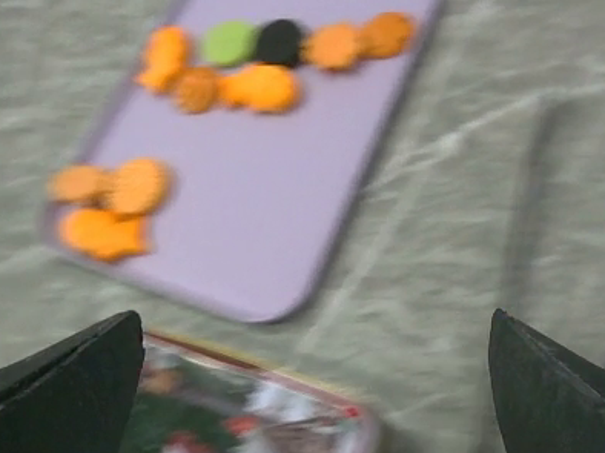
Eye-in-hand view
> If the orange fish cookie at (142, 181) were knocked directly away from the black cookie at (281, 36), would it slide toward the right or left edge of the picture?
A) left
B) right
A
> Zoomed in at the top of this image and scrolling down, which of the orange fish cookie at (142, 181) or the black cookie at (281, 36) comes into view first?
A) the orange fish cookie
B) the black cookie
B
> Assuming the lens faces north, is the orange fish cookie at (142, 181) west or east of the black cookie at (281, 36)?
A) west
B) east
A
